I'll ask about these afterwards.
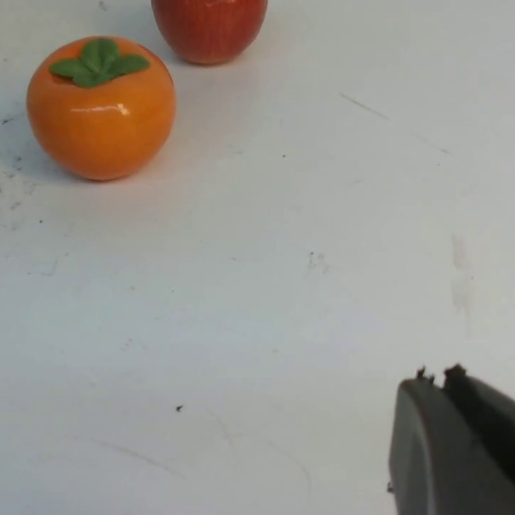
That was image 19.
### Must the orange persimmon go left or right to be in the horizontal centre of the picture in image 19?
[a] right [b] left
[a]

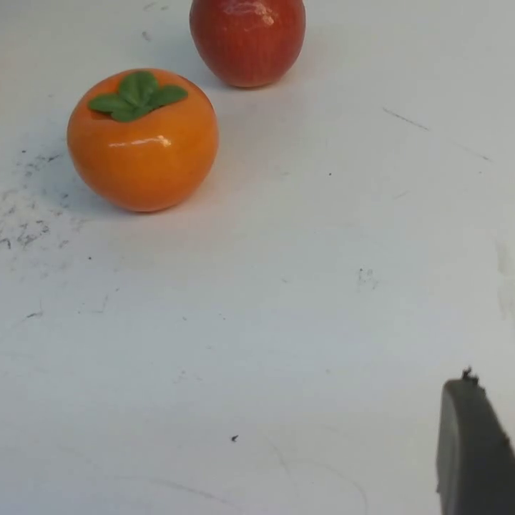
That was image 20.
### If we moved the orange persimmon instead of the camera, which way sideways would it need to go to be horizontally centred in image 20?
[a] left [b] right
[b]

